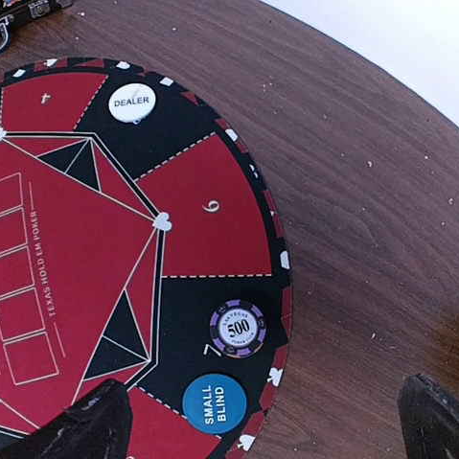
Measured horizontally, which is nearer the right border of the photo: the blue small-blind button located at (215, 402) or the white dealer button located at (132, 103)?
The blue small-blind button.

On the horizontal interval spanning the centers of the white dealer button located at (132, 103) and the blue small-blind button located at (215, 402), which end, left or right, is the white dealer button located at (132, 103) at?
Left.

